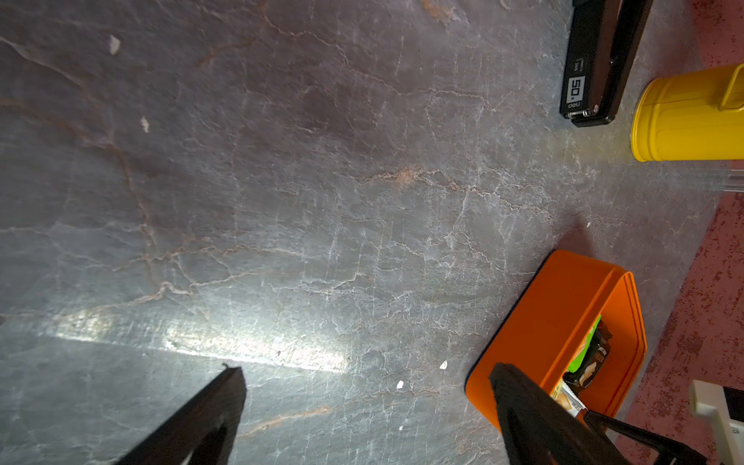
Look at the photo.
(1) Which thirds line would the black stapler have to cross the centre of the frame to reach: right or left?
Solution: left
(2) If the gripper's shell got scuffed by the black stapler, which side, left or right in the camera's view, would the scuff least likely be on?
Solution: left
